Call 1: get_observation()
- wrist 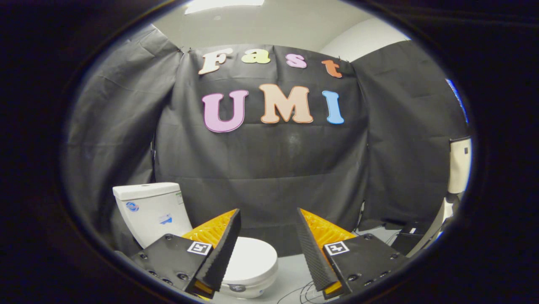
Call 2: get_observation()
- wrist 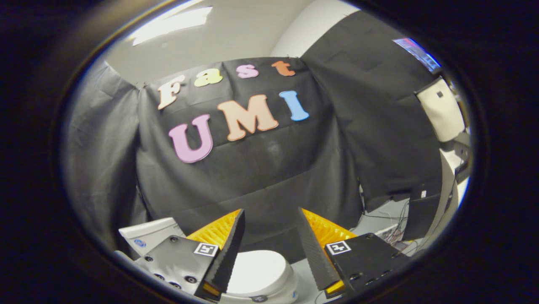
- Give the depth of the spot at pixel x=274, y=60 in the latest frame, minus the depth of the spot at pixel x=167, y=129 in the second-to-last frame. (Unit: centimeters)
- 33.5 cm
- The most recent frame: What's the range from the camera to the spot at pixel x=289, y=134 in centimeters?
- 84.8 cm
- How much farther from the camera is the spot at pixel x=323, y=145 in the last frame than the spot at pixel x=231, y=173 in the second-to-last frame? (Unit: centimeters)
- 15.8 cm
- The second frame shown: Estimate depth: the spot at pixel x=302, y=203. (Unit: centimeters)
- 76.8 cm
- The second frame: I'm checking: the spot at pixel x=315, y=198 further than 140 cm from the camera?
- No
